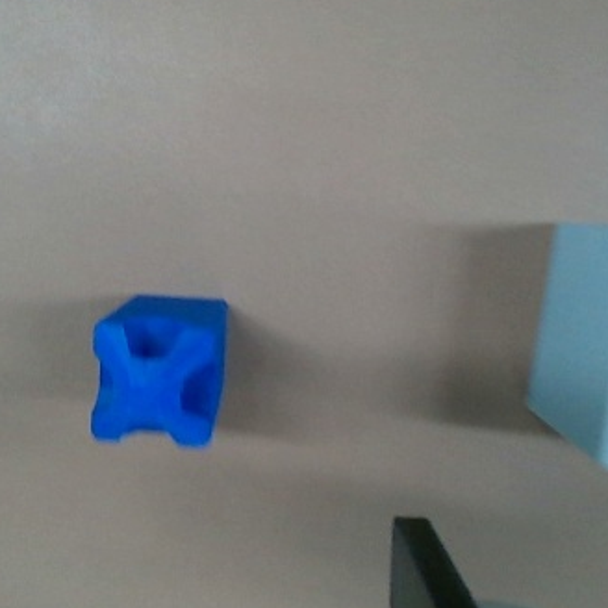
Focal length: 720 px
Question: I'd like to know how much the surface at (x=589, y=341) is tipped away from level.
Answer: 88 degrees

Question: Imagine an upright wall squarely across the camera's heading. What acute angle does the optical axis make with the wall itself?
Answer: 9 degrees

